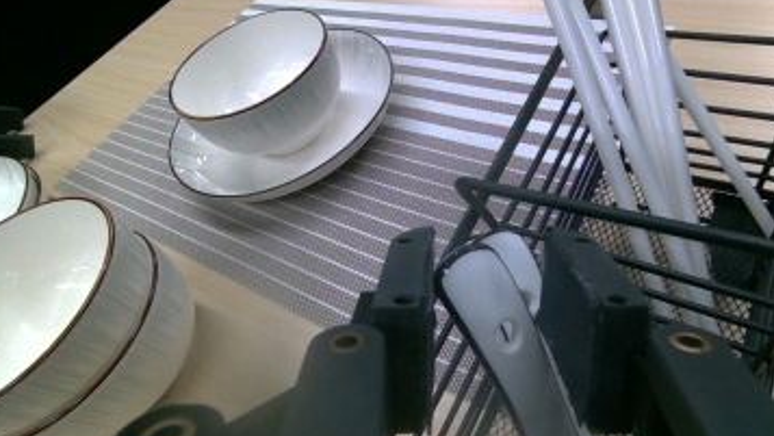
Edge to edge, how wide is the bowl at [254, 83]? 11.7 cm.
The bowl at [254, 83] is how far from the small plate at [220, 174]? 7.3 cm.
